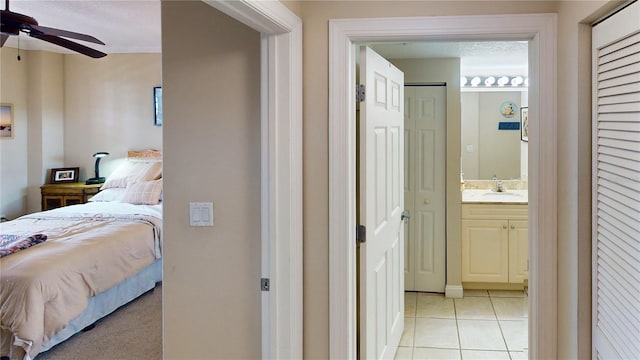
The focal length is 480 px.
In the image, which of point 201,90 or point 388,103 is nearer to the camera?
point 201,90

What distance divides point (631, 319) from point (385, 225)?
1.36 m

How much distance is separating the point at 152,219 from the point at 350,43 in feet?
10.4

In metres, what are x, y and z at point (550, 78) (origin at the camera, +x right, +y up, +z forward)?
(0.86, 0.38, 1.81)

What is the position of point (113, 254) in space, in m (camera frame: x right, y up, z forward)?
(-1.61, -0.58, 3.76)

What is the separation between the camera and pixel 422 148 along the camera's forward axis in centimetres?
433

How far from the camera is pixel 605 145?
1522 mm

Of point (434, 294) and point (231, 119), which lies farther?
point (434, 294)

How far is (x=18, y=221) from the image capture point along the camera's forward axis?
443 centimetres

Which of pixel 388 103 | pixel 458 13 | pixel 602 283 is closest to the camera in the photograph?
pixel 602 283

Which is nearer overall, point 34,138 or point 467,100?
point 467,100

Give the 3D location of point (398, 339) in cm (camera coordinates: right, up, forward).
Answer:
(51, -104, 315)

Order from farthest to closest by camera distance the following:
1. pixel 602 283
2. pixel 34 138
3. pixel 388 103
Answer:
1. pixel 34 138
2. pixel 388 103
3. pixel 602 283

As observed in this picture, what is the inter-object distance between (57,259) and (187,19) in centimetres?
218

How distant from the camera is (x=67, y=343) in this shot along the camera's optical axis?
3416mm

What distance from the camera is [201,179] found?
6.36 ft

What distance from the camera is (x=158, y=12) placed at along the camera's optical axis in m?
4.15

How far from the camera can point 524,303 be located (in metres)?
4.17

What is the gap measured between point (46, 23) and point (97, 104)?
1465mm

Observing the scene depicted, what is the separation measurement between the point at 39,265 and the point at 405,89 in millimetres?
3143

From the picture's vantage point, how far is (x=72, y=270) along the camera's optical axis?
3.31 m

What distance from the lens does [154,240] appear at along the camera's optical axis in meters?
4.35

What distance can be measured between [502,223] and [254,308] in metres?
3.09
